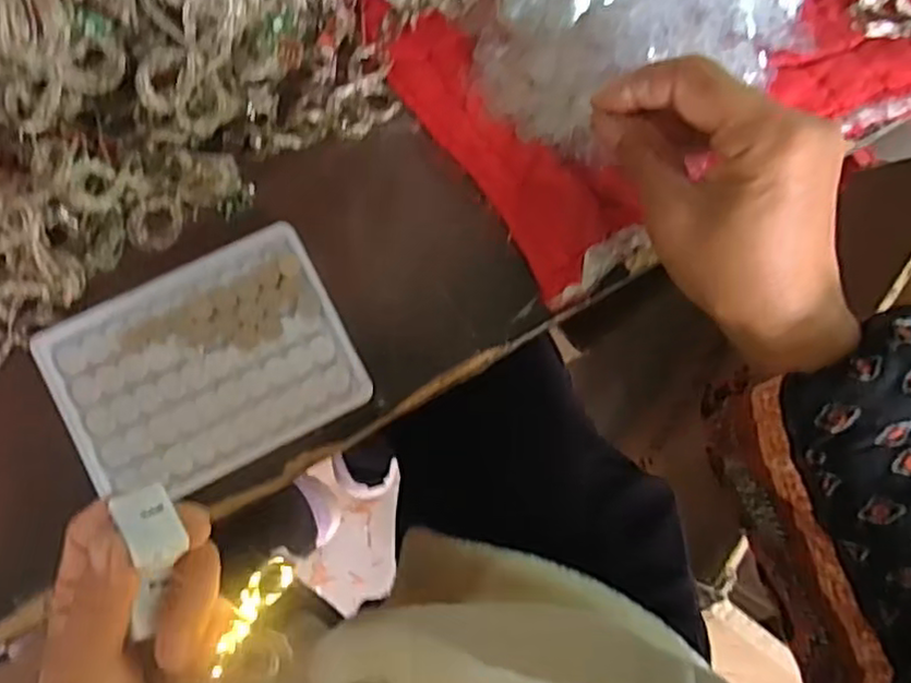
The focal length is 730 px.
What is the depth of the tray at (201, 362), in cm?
34.0
